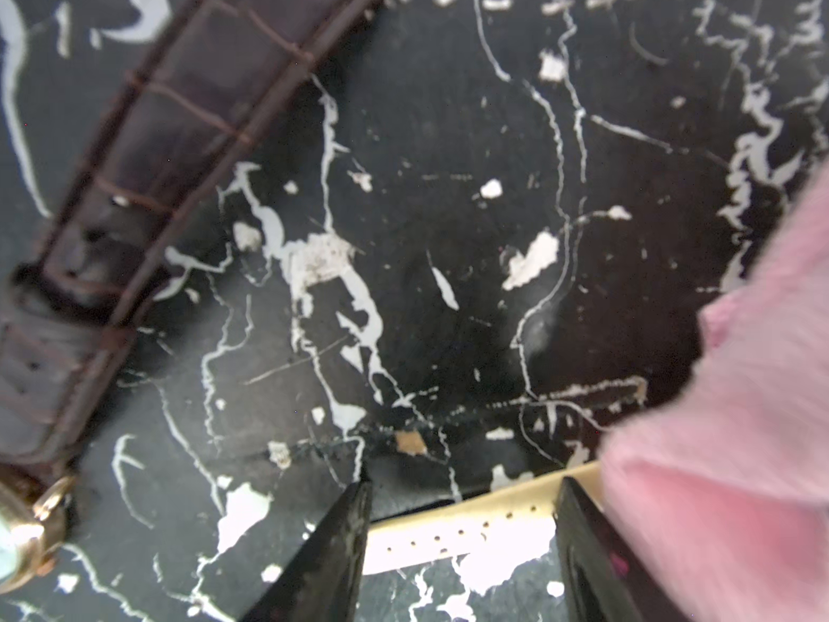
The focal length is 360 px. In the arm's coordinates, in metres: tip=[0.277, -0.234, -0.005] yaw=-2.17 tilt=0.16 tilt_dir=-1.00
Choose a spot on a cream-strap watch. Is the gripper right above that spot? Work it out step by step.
Cream-strap watch: pixel (461, 530)
Going straight down, the gripper lands at: (466, 499)
Offset right in the image ≈ -0.002 m
Offset up in the image ≈ -0.008 m
Image right, in the arm's axes = (cos(yaw), sin(yaw)) = (cos(-2.17), sin(-2.17)) = (-0.564, -0.826)
Image up, in the arm's axes = (-sin(yaw), cos(yaw)) = (0.826, -0.564)
Move = offset right × image right + offset up × image up = -0.002 × (-0.564, -0.826) + (-0.008) × (0.826, -0.564) = (-0.005, 0.006) m
New position = tip + move = (0.277, -0.234) + (-0.005, 0.006) = (0.272, -0.228) m
Distance to move = √((-0.005)² + 0.006²) = 0.008 m
Lined up (within 0.02 m)? 0.008 < 0.02, so yes
